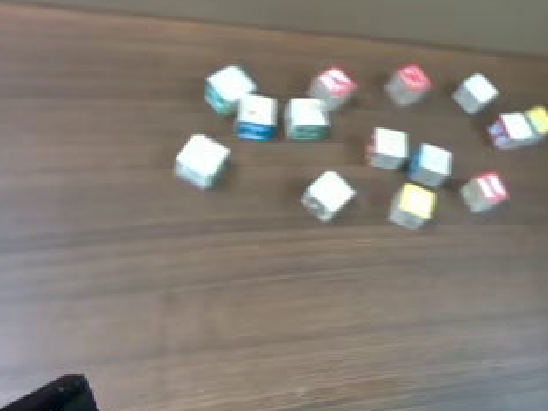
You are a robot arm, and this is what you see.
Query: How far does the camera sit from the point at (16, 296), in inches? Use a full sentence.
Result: The camera's distance to the point at (16, 296) comes out to 18.0 inches.
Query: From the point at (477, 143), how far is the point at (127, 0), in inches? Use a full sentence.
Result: Going straight from the point at (477, 143) to the point at (127, 0) covers 15.4 inches.
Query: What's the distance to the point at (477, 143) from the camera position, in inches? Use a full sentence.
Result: The point at (477, 143) lies at roughly 24.2 inches from the camera.
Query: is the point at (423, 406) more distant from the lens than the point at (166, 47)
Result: Nope
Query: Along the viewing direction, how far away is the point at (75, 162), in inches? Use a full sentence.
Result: From the lens, the point at (75, 162) is about 20.1 inches away.
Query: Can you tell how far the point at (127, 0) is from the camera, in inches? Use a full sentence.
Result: The distance between the lens and the point at (127, 0) is 22.7 inches.
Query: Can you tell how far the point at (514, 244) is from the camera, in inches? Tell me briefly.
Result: The depth of the point at (514, 244) is 22.3 inches.
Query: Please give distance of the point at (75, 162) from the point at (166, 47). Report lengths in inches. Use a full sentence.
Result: The distance of the point at (75, 162) from the point at (166, 47) is about 5.9 inches.
